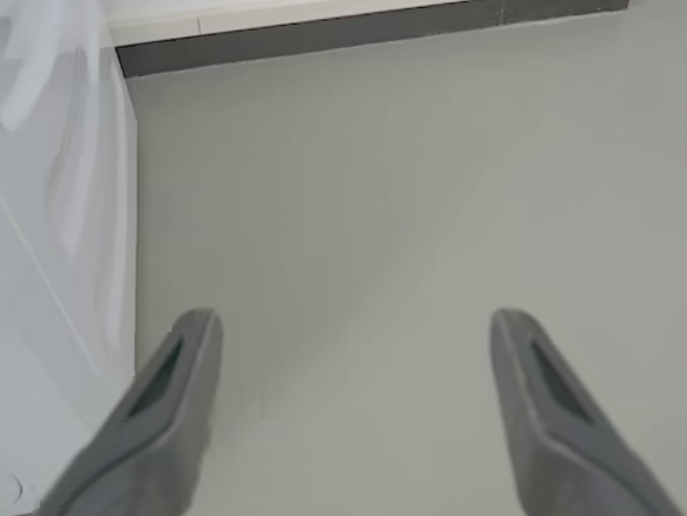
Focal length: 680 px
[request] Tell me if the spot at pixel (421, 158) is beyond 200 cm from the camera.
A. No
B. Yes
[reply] A.
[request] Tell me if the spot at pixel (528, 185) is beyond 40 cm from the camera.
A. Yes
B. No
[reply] A.
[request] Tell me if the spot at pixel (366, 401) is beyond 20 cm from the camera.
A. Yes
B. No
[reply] A.
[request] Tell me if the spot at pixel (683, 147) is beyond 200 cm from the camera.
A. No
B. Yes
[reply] A.
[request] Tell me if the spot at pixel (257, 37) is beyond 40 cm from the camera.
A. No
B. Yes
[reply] B.
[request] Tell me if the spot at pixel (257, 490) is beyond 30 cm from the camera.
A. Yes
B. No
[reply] A.
